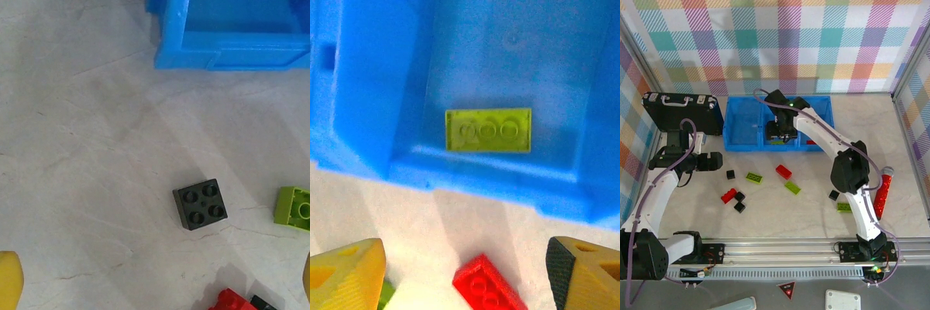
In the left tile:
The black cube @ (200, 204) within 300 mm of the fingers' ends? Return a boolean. true
